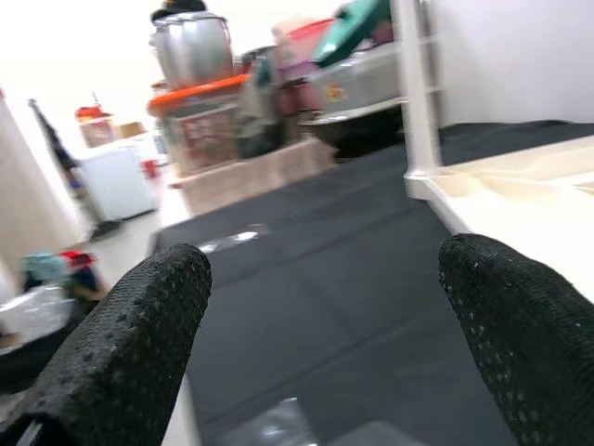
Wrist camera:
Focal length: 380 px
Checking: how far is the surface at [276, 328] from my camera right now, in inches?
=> 14.0 inches or so.
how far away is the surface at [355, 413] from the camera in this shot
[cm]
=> 24.8 centimetres from the camera.
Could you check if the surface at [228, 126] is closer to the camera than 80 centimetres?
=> Nope.
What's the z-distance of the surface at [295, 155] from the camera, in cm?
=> The surface at [295, 155] sits about 136.5 centimetres away.
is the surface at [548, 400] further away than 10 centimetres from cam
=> Nope.
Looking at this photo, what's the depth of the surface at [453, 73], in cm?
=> About 100.1 centimetres.
